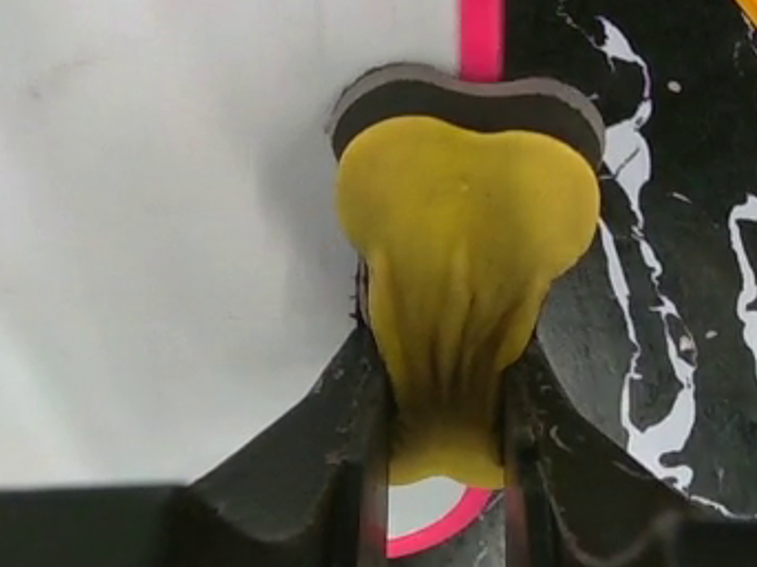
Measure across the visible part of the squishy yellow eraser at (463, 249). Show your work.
Physical size ≈ 5.8 cm
Opposite edges: (457, 479), (469, 84)
Size in the image = √((469 - 457)² + (479 - 84)²) = 395 px
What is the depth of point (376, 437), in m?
0.107
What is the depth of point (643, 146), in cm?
22.6
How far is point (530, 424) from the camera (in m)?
0.105
